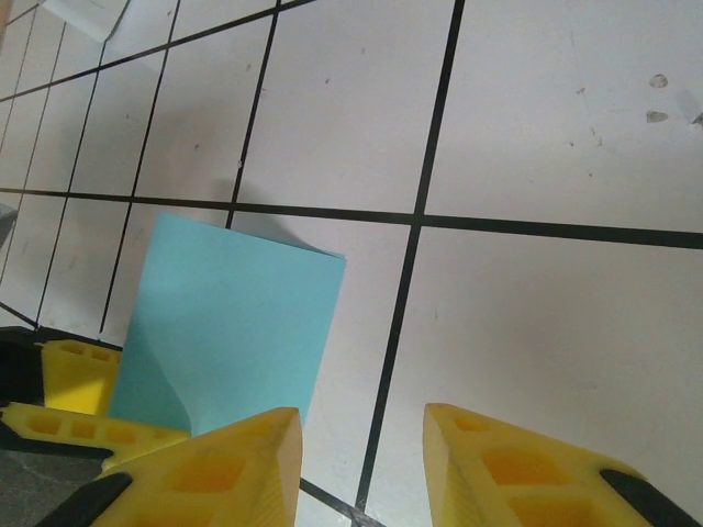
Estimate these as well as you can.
The TCP must translate sideways to align with the paper located at (231,324), by 0.050 m to the left.
The remaining forward travel before the fingers are even with the paper located at (231,324) is 0.076 m.
